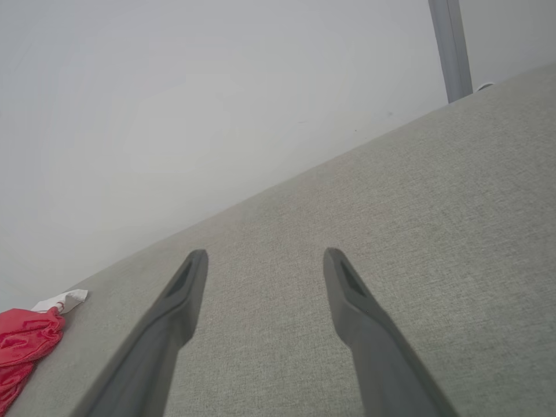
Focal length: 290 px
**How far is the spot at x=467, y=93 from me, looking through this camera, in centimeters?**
59 centimeters

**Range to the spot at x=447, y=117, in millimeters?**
361 millimeters

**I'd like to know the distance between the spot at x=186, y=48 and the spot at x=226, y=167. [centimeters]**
23 centimeters

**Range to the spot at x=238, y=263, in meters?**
0.32 meters

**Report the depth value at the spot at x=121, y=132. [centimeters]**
55 centimeters

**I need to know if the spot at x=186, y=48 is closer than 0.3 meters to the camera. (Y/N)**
N

